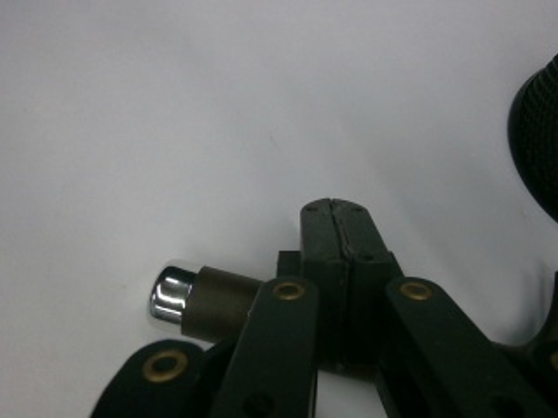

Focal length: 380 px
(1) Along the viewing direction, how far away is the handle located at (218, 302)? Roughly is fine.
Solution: 0.09 m
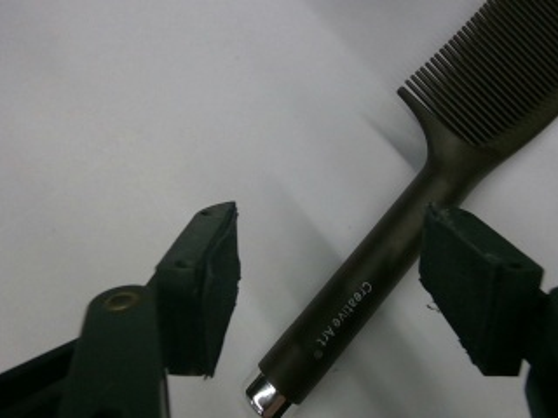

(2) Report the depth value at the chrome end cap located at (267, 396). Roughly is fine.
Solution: 0.13 m
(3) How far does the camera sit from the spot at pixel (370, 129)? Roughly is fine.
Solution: 0.15 m
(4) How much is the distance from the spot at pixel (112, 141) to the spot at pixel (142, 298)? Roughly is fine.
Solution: 0.12 m
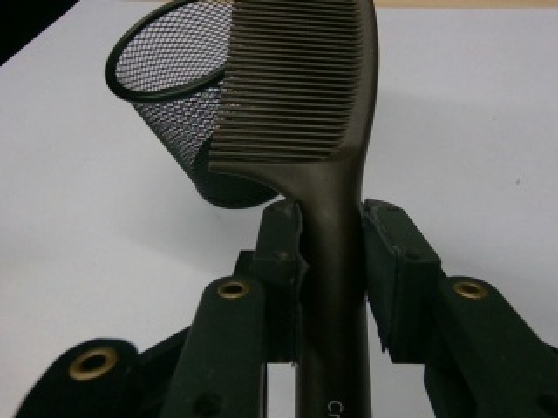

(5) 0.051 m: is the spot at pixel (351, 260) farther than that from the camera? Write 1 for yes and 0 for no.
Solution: 1
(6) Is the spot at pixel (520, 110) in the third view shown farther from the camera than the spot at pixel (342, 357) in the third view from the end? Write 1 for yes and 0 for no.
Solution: 1
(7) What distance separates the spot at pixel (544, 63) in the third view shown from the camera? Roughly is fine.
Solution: 0.25 m
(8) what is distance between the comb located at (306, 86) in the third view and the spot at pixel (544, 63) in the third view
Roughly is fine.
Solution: 0.23 m
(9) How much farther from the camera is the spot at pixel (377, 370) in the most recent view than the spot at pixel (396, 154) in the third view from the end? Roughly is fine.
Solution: 0.04 m
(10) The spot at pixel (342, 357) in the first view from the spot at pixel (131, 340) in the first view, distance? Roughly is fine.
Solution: 0.07 m
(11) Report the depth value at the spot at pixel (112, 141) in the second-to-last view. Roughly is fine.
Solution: 0.16 m
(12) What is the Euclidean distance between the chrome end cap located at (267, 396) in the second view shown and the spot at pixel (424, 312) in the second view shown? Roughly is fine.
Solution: 0.06 m
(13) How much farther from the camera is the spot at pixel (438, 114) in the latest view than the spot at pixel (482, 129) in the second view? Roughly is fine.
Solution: 0.11 m
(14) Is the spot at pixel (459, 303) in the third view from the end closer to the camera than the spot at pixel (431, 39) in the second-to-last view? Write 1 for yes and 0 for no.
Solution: 1
